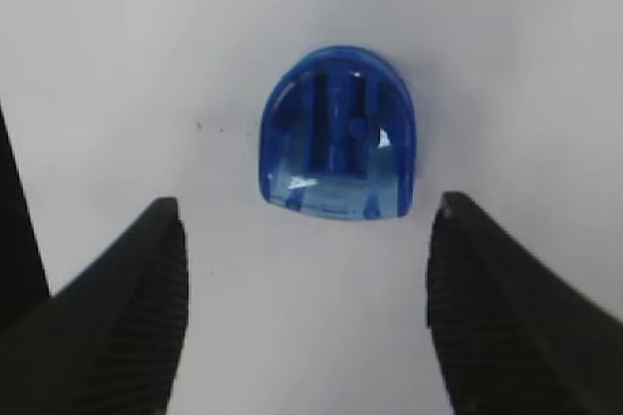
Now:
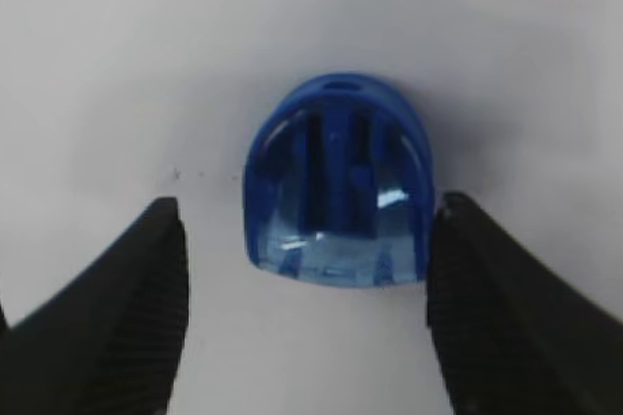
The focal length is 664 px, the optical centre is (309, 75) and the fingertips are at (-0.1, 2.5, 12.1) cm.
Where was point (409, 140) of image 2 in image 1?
[397, 96]
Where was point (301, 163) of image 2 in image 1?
[309, 112]
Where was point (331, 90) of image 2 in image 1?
[334, 55]
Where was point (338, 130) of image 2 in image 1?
[340, 85]
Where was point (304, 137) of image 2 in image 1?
[312, 90]
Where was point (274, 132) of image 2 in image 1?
[285, 91]
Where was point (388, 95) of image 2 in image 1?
[380, 63]
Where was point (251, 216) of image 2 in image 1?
[265, 162]
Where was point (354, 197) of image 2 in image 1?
[351, 143]
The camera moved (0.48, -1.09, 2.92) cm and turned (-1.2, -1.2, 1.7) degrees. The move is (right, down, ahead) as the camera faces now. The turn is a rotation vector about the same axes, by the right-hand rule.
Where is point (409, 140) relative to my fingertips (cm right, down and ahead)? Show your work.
In image 1: (397, 96)
Lens distortion: small
With the camera's turn undone = (397, 96) rotated by (1.2, 1.2, -1.7) degrees = (412, 79)
Parallax in y = 79 - 140 = -61 px
Pixels from centre = 79 - 75 = 4 px
Depth = (focal length · move down - pixels from centre · move ahead) / parallax = (664 · (-1.09) - 4 · 2.92) / (-61) = (-723.76 - 11.68) / (-61) = -735.44 / (-61) = 12.1 cm
Right of the camera = (x - centre x) · depth / focal length = (409 - 309) · 12.1 / 664 = 1.8 cm
Down from the camera = (y - centre y) · depth / focal length = (140 - 75) · 12.1 / 664 = 1.2 cm
From the fingertips = (right, down, depth) - fingertips = (1.8, 1.2, 12.1) - (-0.1, 2.5, 12.1) = (1.9, -1.3, 0.0) cm
Would the fingertips close on that exact spot? maybe
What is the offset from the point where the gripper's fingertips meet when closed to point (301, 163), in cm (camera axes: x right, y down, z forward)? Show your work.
In image 1: (309, 112)
Lens distortion: small
With the camera's turn undone = (309, 112) rotated by (1.2, 1.2, -1.7) degrees = (324, 98)
Parallax in y = 98 - 163 = -65 px
Pixels from centre = 98 - 75 = 23 px
Depth = (focal length · move down - pixels from centre · move ahead) / parallax = (664 · (-1.09) - 23 · 2.92) / (-65) = (-723.76 - 67.16) / (-65) = -790.92 / (-65) = 12.2 cm
Right of the camera = (x - centre x) · depth / focal length = (301 - 309) · 12.2 / 664 = -0.1 cm
Down from the camera = (y - centre y) · depth / focal length = (163 - 75) · 12.2 / 664 = 1.6 cm
From the fingertips = (right, down, depth) - fingertips = (-0.1, 1.6, 12.2) - (-0.1, 2.5, 12.1) = (0.0, -0.9, 0.1) cm
Would the fingertips close on that exact spot? yes
